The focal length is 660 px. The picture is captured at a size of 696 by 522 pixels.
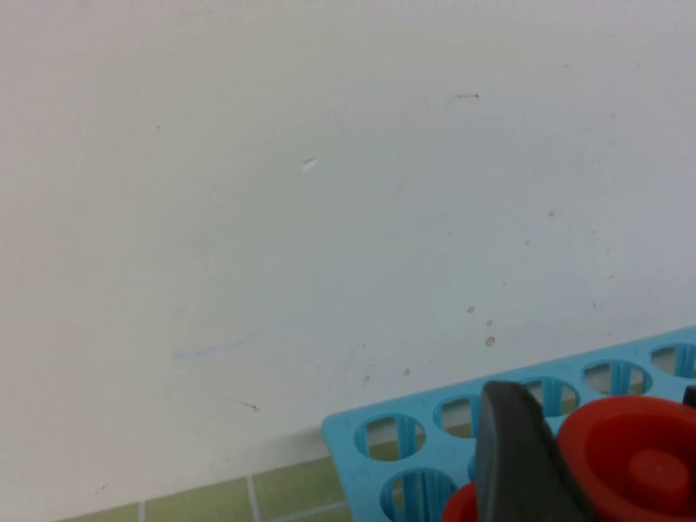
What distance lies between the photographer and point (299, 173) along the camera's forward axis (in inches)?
10.73

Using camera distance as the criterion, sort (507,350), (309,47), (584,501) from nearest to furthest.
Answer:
(584,501) → (309,47) → (507,350)

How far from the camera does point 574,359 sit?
30.2 centimetres

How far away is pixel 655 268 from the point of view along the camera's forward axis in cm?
33.0

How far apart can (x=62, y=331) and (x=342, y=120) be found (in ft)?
0.493

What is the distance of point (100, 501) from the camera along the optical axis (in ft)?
1.105

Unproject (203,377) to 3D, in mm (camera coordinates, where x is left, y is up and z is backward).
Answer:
(69, -51, -311)

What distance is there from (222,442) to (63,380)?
83 millimetres

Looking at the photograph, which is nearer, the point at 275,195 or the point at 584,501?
the point at 584,501

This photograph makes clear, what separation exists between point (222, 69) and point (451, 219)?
11.7cm

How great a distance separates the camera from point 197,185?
0.268m

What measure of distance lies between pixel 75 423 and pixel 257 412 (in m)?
0.084

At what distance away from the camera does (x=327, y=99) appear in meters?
0.262

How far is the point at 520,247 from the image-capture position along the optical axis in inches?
12.17

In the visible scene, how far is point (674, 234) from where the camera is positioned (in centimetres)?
32.4

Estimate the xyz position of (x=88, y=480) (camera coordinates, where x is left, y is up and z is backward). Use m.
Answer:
(0.130, -0.105, -0.330)

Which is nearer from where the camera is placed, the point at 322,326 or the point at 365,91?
the point at 365,91

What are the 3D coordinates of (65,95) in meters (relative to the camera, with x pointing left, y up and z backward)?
(0.105, 0.064, -0.245)

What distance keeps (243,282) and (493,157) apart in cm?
12.2

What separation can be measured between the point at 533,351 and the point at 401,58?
0.543 feet

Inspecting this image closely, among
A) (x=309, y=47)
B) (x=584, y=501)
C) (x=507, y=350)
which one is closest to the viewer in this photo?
(x=584, y=501)

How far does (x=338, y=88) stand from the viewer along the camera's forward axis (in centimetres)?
26.1
